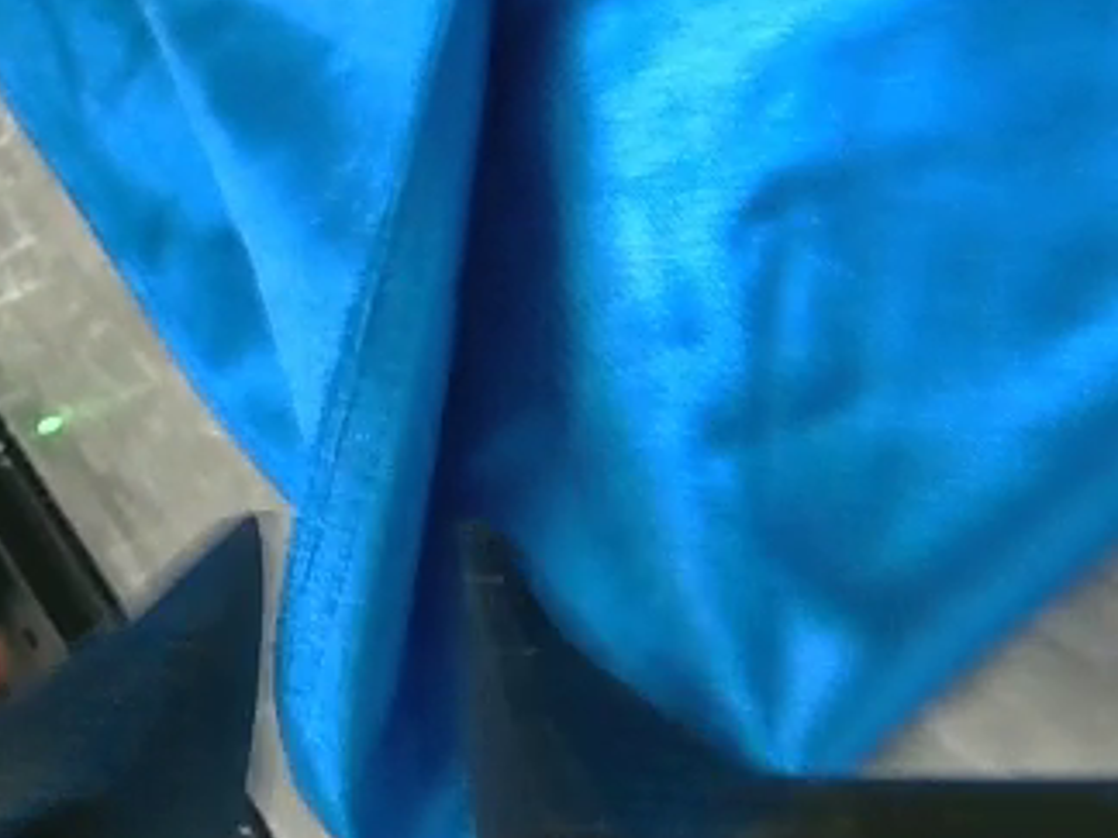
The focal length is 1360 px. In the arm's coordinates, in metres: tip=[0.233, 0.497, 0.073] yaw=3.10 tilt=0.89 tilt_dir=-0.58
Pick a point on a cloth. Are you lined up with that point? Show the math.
Cloth: pixel (750, 84)
Going straight down, the gripper lands at: (642, 410)
Offset right in the image: about 0.011 m
Offset up in the image: about 0.046 m
Image right, in the arm's axes = (cos(yaw), sin(yaw)) = (cos(3.10), sin(3.10)) = (-0.999, 0.042)
Image up, in the arm's axes = (-sin(yaw), cos(yaw)) = (-0.042, -0.999)
Move = offset right * image right + offset up * image up = 0.011 * (-0.999, 0.042) + 0.046 * (-0.042, -0.999) = (-0.013, -0.045) m
New position = tip + move = (0.233, 0.497) + (-0.013, -0.045) = (0.220, 0.452) m
Length of the move = sqrt((-0.013)^2 + (-0.045)^2) = 0.047 m
Lined up (within 0.02 m)? 0.047 >= 0.02, so no
